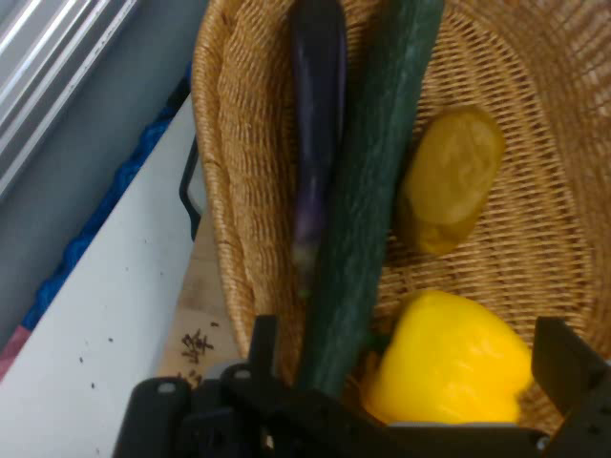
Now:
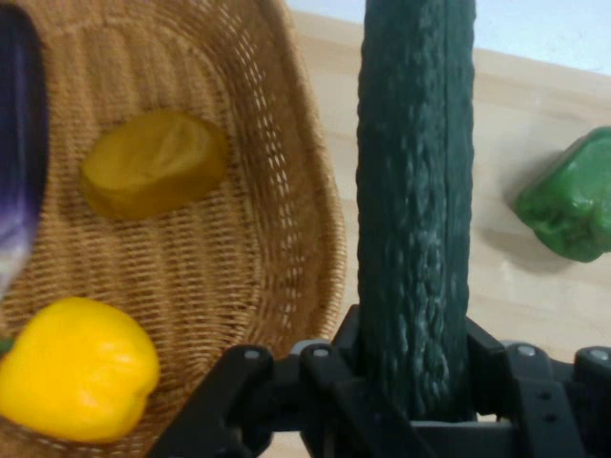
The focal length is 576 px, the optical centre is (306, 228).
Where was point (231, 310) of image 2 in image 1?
[564, 311]
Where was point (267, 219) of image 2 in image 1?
[596, 211]
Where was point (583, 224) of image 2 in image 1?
out of view
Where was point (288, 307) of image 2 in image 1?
out of view
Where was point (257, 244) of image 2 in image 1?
[584, 240]
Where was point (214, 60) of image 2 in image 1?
[517, 45]
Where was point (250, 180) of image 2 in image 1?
[570, 170]
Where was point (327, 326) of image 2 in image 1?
out of view
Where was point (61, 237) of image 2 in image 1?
hidden
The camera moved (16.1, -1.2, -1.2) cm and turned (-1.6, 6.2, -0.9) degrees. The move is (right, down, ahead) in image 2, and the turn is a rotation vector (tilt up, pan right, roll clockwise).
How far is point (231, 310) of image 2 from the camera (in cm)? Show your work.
In image 1: (564, 311)
Lens distortion: small
Corrected for the turn = (564, 311) rotated by (1.6, -6.2, 0.9) degrees = (490, 295)
Shift in x = 490 - 231 = 259 px
Pixels from centre = 490 - 306 = 184 px
Depth = (focal length · move right - pixels from centre · move ahead) / shift = (576 · 16.1 - 184 · (-1.2)) / 259 = (9273.6 - (-220.8)) / 259 = 9494.4 / 259 = 36.7 cm
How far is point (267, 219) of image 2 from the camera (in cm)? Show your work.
In image 1: (596, 211)
Lens distortion: small
Corrected for the turn = (596, 211) rotated by (1.6, -6.2, 0.9) degrees = (522, 200)
Shift in x = 522 - 267 = 255 px
Pixels from centre = 522 - 306 = 216 px
Depth = (focal length · move right - pixels from centre · move ahead) / shift = (576 · 16.1 - 216 · (-1.2)) / 255 = (9273.6 - (-259.2)) / 255 = 9532.8 / 255 = 37.4 cm
